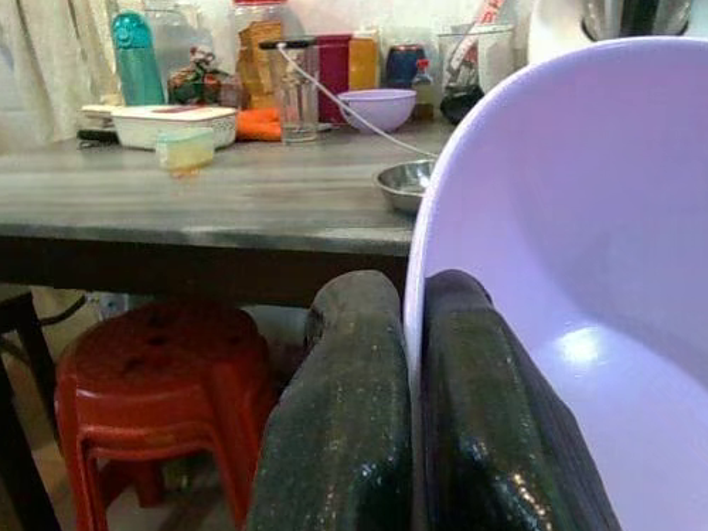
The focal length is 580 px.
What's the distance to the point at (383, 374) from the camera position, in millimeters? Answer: about 65 millimeters
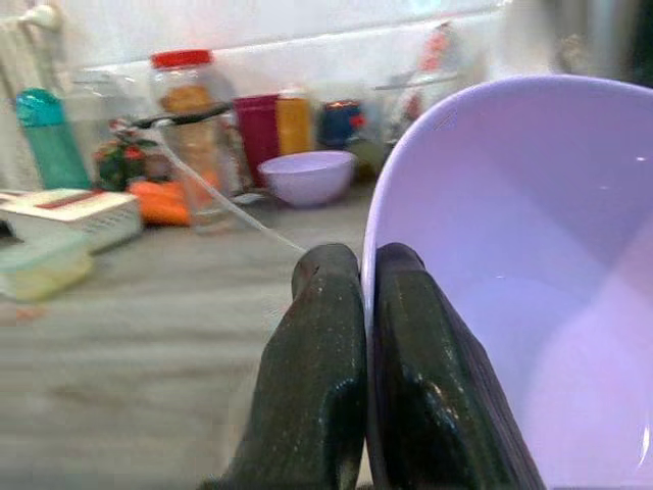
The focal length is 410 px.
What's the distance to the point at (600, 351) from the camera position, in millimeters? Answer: about 137 millimeters
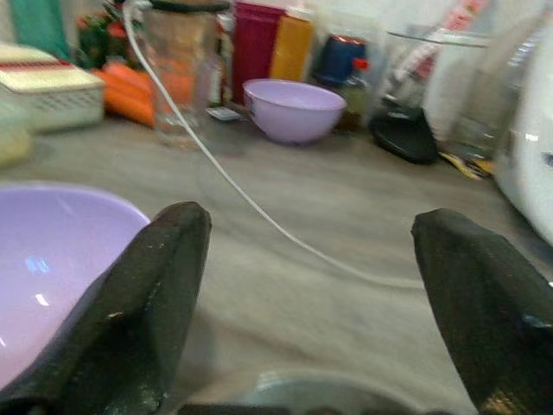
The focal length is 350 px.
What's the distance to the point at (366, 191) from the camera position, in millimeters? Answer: about 376 millimeters
